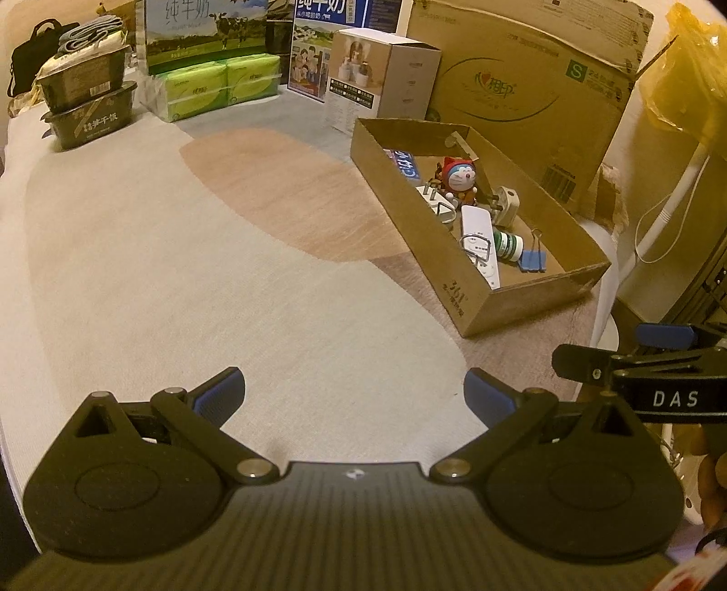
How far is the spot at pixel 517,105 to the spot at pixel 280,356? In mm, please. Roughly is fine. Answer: 492
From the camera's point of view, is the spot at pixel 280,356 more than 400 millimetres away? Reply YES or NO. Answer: NO
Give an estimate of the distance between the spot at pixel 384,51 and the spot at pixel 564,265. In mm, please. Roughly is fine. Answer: 391
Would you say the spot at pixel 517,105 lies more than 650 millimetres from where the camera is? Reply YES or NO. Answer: NO
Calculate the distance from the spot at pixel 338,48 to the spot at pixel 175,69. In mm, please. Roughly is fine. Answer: 333
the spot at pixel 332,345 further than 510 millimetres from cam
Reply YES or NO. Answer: NO
